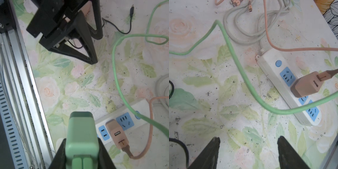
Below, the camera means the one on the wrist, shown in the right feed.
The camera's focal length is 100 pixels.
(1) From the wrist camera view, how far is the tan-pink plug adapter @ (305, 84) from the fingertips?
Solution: ~0.15 m
